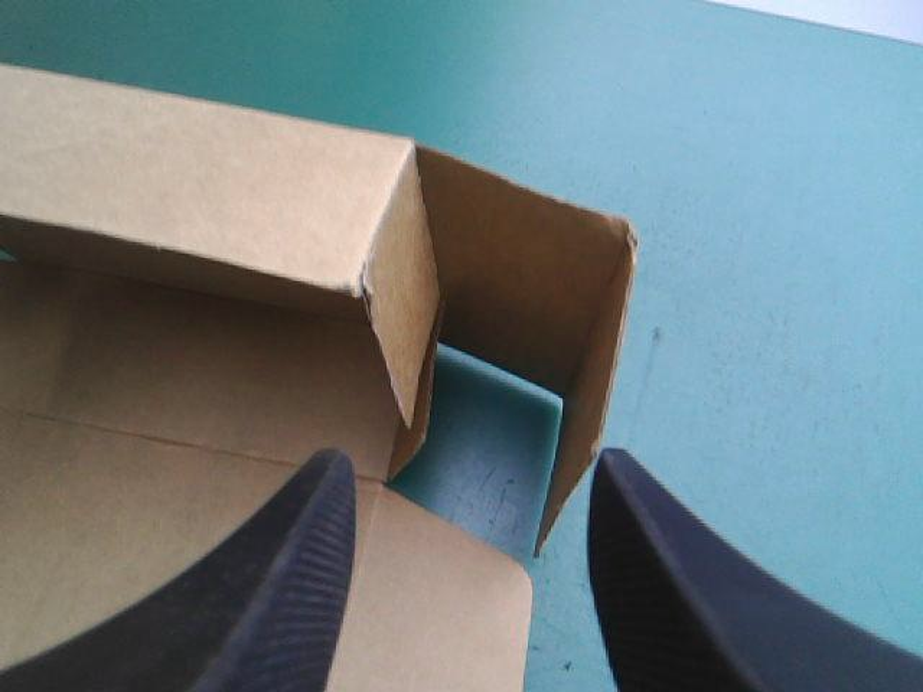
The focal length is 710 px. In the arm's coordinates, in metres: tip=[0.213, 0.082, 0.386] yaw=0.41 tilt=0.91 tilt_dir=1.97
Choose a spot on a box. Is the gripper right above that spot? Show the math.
Box: at (193, 397)
Going straight down, the gripper lands at: (449, 670)
Error right in the picture ≈ -0.166 m
Error up in the picture ≈ 0.153 m
Picture right, in the arm's axes = (cos(yaw), sin(yaw)) = (cos(0.41), sin(0.41)) = (0.917, 0.399)
Picture up, in the arm's axes = (-sin(yaw), cos(yaw)) = (-0.399, 0.917)
Move = error right × picture right + error up × picture up = -0.166 × (0.917, 0.399) + 0.153 × (-0.399, 0.917) = (-0.213, 0.074) m
New position = tip + move = (0.213, 0.082) + (-0.213, 0.074) = (0.000, 0.156) m
Distance to move = √((-0.213)² + 0.074²) = 0.225 m
Lined up (within 0.02 m)? 0.225 ≥ 0.02, so no
